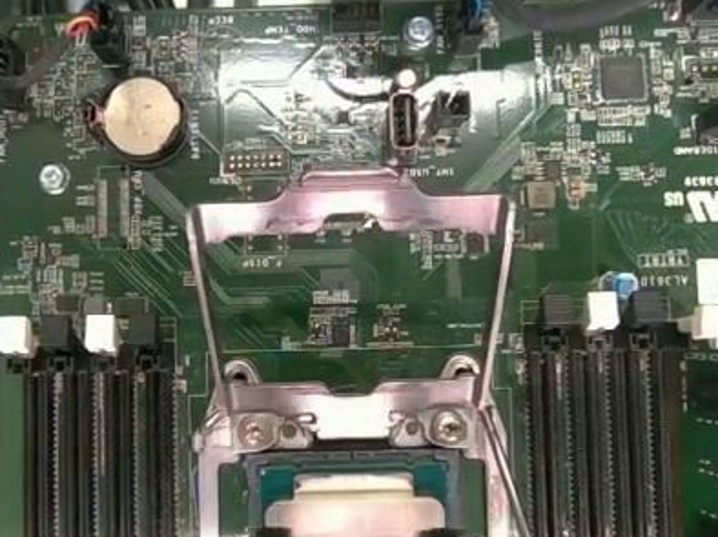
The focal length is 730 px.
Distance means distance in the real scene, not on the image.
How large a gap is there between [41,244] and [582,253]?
137mm

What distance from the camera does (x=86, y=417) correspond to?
172 millimetres

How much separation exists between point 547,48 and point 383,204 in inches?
2.35

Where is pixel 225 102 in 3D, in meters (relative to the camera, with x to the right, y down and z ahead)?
(-0.034, -0.043, 0.185)

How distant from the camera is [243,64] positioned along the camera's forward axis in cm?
18.6

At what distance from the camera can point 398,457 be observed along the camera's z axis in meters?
0.17

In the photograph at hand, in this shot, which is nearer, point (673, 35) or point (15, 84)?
point (15, 84)

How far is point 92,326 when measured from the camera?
0.16 m

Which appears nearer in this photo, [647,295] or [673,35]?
[647,295]

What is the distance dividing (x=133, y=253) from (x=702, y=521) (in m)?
0.15

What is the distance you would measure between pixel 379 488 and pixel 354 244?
2.34 inches

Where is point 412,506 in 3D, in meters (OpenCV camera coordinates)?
(0.012, 0.054, 0.165)

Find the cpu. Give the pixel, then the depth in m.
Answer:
[354, 534], 0.162 m

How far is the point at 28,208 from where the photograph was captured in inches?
7.10

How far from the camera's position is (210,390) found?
178mm

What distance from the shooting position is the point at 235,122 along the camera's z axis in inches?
7.26

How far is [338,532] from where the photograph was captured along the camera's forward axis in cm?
16.2
